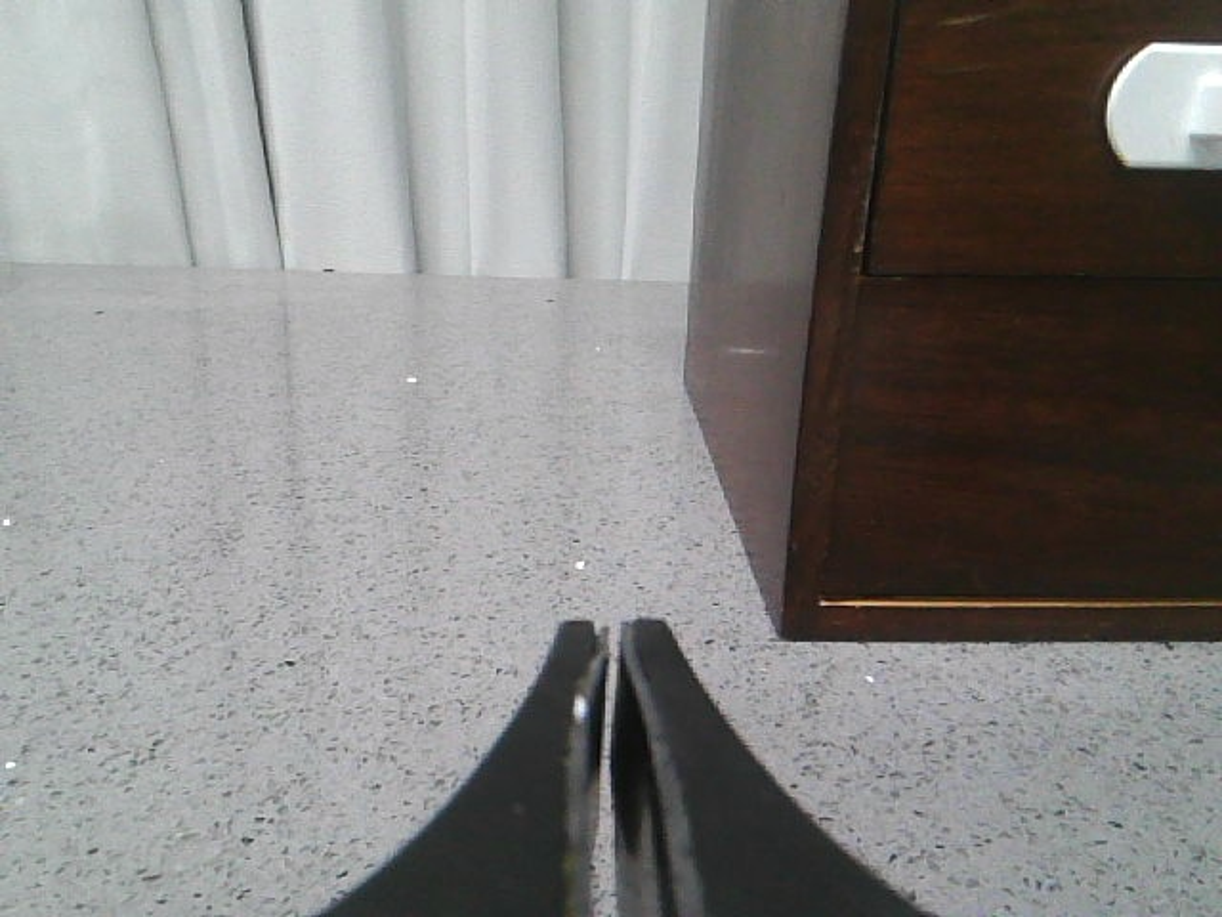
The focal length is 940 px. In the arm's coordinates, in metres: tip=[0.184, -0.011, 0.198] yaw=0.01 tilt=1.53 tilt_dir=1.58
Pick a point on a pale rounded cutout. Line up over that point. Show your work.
Pale rounded cutout: pixel (1165, 106)
Spot straight below the gripper: below the image
Offset right in the image: about 0.139 m
Offset up in the image: about 0.152 m
Image right, in the arm's axes = (cos(yaw), sin(yaw)) = (cos(0.01), sin(0.01)) = (1.000, 0.010)
Image up, in the arm's axes = (-sin(yaw), cos(yaw)) = (-0.010, 1.000)
Move = offset right * image right + offset up * image up = 0.139 * (1.000, 0.010) + 0.152 * (-0.010, 1.000) = (0.137, 0.153) m
Goal = tip + move = (0.184, -0.011) + (0.137, 0.153) = (0.321, 0.142) m
Length of the move = sqrt(0.137^2 + 0.153^2) = 0.205 m
Lined up already (within 0.02 m)? 0.205 >= 0.02, so no
